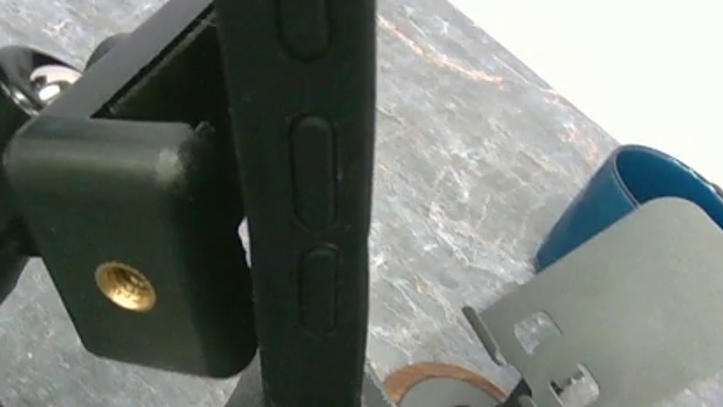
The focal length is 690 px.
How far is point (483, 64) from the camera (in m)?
0.60
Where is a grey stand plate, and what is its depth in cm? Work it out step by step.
Position in the image: (646, 311)
Endpoints: (585, 244), (673, 393)
Size in pixels = sqrt((673 - 585)**2 + (393 - 244)**2) = 173 px
Physical size ~ 6.6 cm
Distance from the camera = focal length * physical size / size in pixels = 690 * 6.6 / 173 = 26.3 cm
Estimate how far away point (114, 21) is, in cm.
44.8
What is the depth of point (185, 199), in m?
0.07
